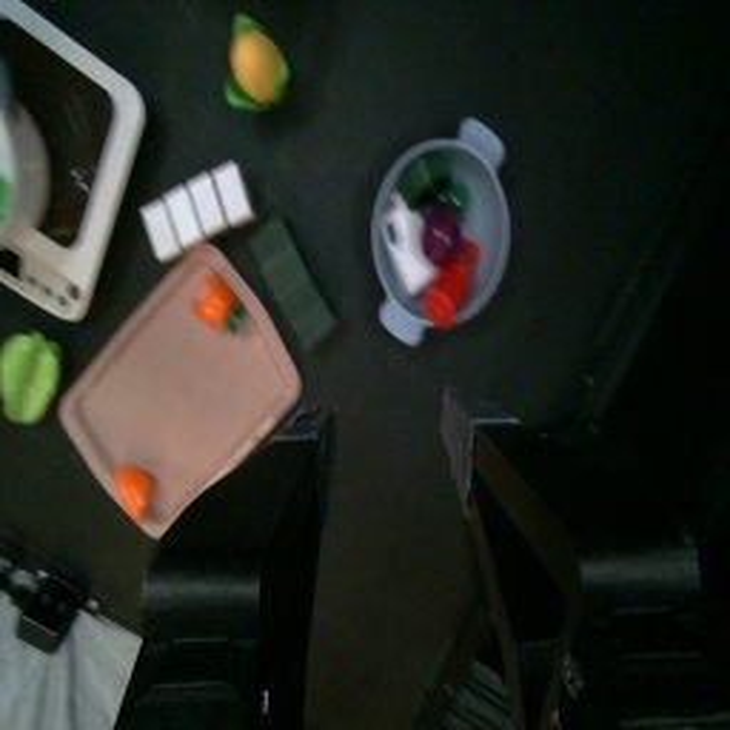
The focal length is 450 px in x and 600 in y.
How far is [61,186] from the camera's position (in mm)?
398

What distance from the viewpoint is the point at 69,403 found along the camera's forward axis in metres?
0.454

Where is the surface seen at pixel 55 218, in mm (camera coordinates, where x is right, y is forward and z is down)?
(-282, 402, -99)

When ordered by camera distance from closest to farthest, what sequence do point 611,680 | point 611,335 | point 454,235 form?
point 611,680 < point 454,235 < point 611,335

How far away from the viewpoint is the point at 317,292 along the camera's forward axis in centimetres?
41.5

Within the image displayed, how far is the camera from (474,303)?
40.2 cm

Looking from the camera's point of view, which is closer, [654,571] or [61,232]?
[654,571]

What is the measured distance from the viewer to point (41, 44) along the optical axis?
14.94 inches

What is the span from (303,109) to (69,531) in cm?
41.9

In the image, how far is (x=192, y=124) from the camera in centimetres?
42.2

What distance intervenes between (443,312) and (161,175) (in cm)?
28.6

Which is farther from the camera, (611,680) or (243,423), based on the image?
(243,423)

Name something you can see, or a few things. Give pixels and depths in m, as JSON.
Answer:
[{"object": "dark block", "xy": [280, 286], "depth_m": 0.412}]

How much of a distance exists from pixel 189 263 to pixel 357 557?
292mm

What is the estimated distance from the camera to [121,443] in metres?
0.469

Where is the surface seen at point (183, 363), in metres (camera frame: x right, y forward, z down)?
(-0.187, 0.457, 0.000)

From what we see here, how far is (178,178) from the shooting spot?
0.429m

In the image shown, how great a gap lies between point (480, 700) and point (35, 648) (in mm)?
489
